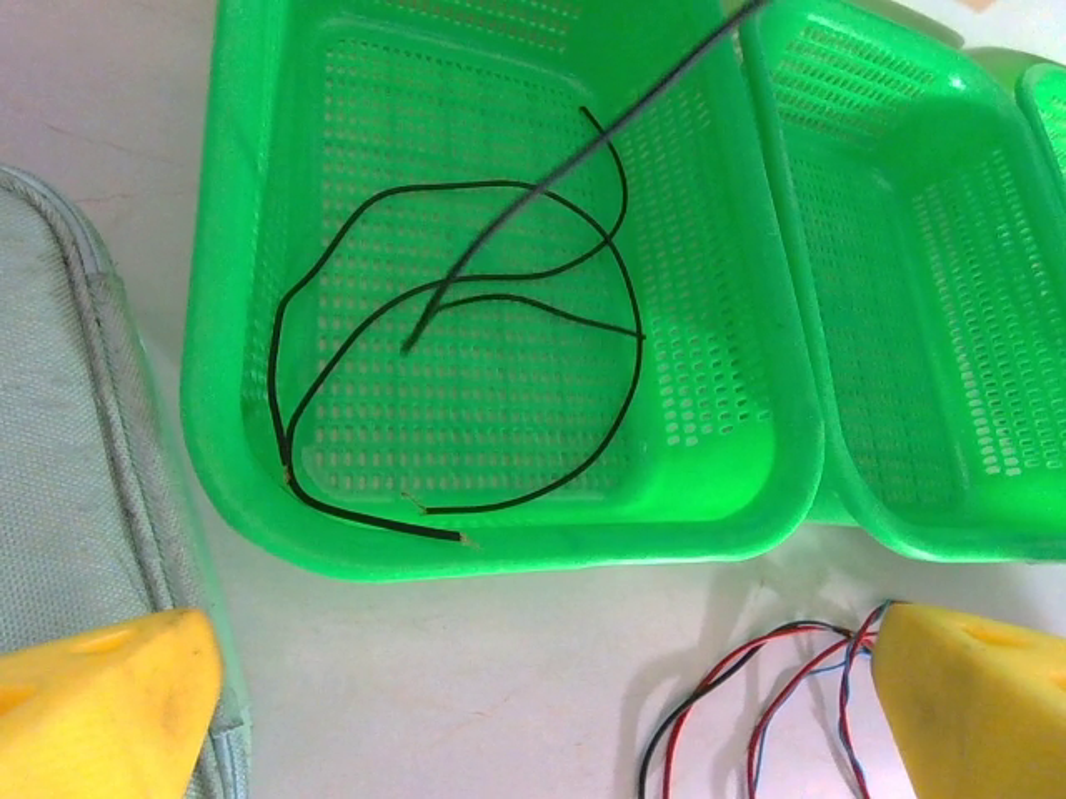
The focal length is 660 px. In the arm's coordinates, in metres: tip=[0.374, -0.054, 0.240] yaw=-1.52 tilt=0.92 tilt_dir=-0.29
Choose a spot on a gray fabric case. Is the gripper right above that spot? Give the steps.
Gray fabric case: pixel (67, 466)
Spot straight below the gripper: (345, 666)
Error right in the image ≈ -0.098 m
Error up in the image ≈ 0.054 m
Image right, in the arm's axes = (cos(yaw), sin(yaw)) = (cos(-1.52), sin(-1.52)) = (0.051, -0.999)
Image up, in the arm's axes = (-sin(yaw), cos(yaw)) = (0.999, 0.051)
Move = error right * image right + error up * image up = -0.098 * (0.051, -0.999) + 0.054 * (0.999, 0.051) = (0.049, 0.101) m
New position = tip + move = (0.374, -0.054) + (0.049, 0.101) = (0.423, 0.047) m
Distance to move = sqrt(0.049^2 + 0.101^2) = 0.112 m
Lined up (within 0.02 m)? 0.112 >= 0.02, so no
